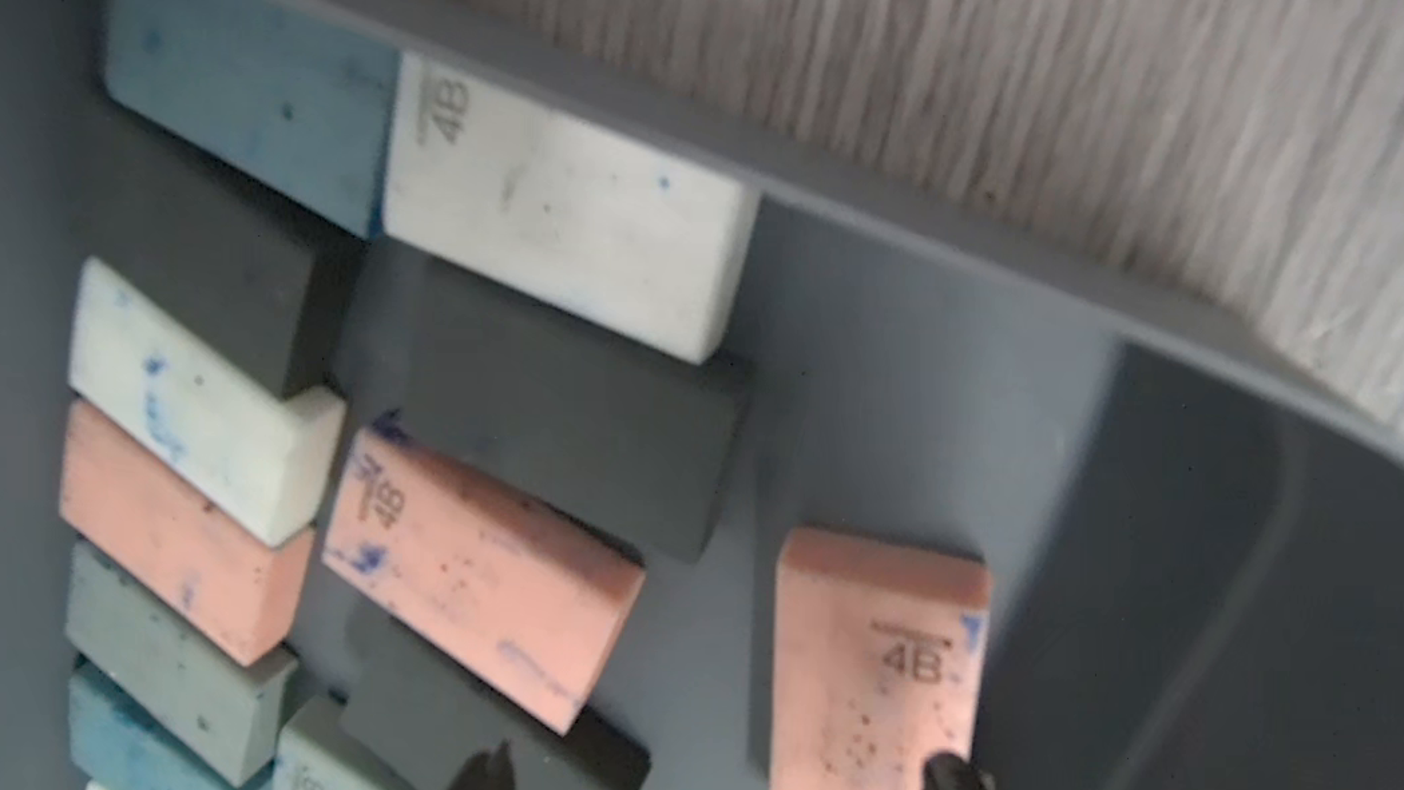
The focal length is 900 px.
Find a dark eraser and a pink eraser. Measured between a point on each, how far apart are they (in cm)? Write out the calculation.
Dark eraser: pixel (558, 405), depth ≈ 11.3 cm
Pink eraser: pixel (879, 612), depth ≈ 10.6 cm
Gap across the image ≈ 4.5 cm
Depth gap = 11.3 - 10.6 = 0.7 cm
Straight-line distance = √(gap across the image² + depth gap²) = √(4.5² + 0.7²) = 4.6 cm
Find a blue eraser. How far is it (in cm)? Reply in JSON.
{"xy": [237, 71], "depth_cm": 11.7}
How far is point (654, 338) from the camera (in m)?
0.11
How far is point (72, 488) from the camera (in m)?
0.15
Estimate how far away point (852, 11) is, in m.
0.10
